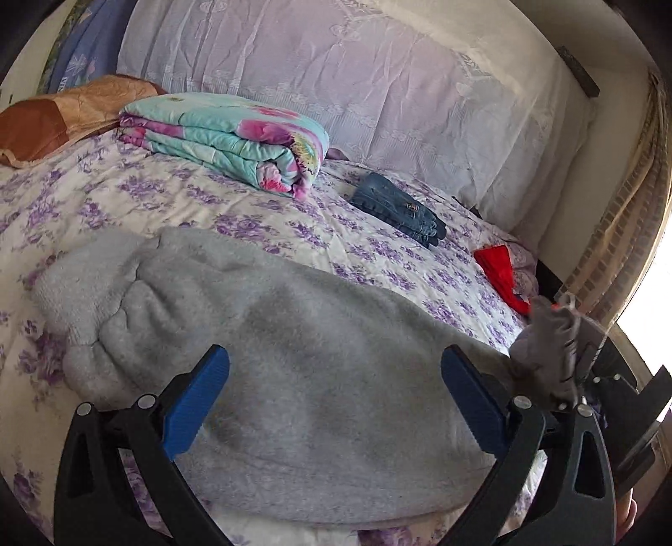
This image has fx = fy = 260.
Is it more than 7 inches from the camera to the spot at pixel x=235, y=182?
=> Yes.
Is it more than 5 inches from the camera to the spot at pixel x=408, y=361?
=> Yes.
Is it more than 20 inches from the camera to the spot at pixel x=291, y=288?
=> No.
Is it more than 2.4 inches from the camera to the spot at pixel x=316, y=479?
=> Yes.
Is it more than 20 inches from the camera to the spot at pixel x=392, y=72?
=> Yes.
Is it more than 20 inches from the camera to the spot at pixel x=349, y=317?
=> No.
